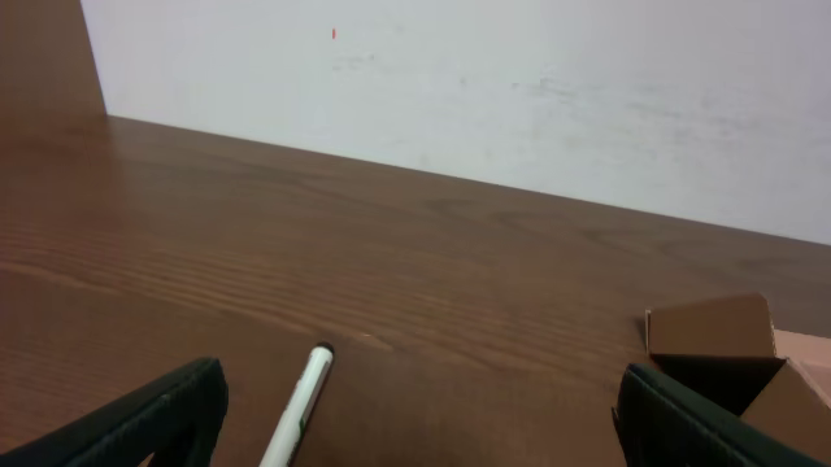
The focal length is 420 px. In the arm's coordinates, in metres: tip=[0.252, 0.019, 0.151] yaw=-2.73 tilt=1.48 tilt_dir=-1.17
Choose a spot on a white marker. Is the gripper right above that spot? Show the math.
White marker: pixel (290, 430)
Going straight down, the gripper lands: below the image
Error right in the image ~ -0.054 m
Error up in the image ~ 0.087 m
Image right, in the arm's axes = (cos(yaw), sin(yaw)) = (cos(-2.73), sin(-2.73)) = (-0.916, -0.400)
Image up, in the arm's axes = (-sin(yaw), cos(yaw)) = (0.400, -0.916)
Move = error right * image right + error up * image up = -0.054 * (-0.916, -0.400) + 0.087 * (0.400, -0.916) = (0.084, -0.058) m
Goal = tip + move = (0.252, 0.019) + (0.084, -0.058) = (0.336, -0.039) m
Length of the move = sqrt(0.084**2 + (-0.058)**2) = 0.102 m
Lined up (within 0.02 m)? 0.102 >= 0.02, so no
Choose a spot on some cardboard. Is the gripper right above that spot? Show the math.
Cardboard: pixel (757, 367)
Going straight down, the gripper lands: below the image
Error right in the image ~ 0.231 m
Error up in the image ~ 0.120 m
Image right, in the arm's axes = (cos(yaw), sin(yaw)) = (cos(-2.73), sin(-2.73)) = (-0.916, -0.400)
Image up, in the arm's axes = (-sin(yaw), cos(yaw)) = (0.400, -0.916)
Move = error right * image right + error up * image up = 0.231 * (-0.916, -0.400) + 0.120 * (0.400, -0.916) = (-0.164, -0.202) m
Goal = tip + move = (0.252, 0.019) + (-0.164, -0.202) = (0.088, -0.183) m
Length of the move = sqrt((-0.164)**2 + (-0.202)**2) = 0.260 m
Lined up (within 0.02 m)? 0.260 >= 0.02, so no
